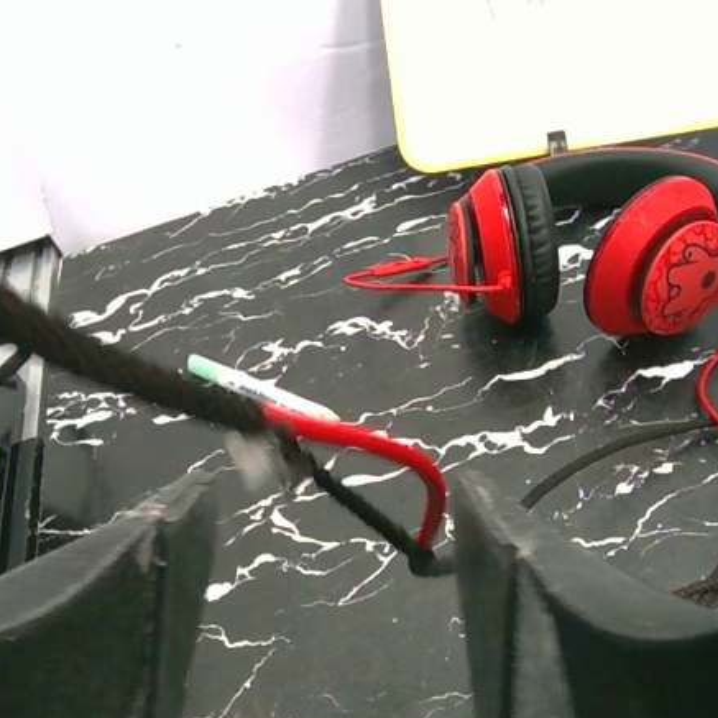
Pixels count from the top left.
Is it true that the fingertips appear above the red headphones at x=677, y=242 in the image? no
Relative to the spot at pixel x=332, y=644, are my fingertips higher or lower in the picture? higher
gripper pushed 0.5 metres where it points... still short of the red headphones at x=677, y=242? no
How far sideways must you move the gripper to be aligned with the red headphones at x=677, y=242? right 0.158 metres
